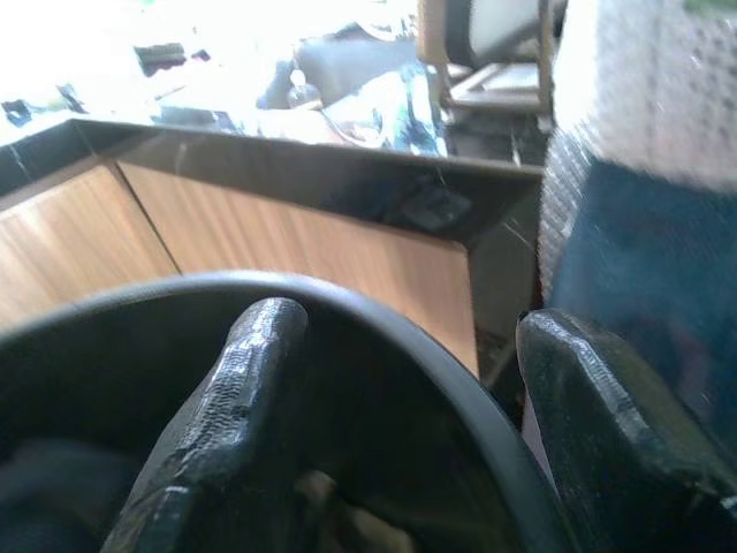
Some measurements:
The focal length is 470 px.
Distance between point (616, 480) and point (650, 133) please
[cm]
About 17.5 cm, straight-line.
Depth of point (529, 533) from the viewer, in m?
It's 0.085 m away.
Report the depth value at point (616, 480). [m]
0.064 m, roughly.
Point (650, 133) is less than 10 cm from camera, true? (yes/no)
No.
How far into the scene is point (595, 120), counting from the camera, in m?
0.225 m or so.
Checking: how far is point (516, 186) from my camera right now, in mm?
I'd estimate 378 mm.
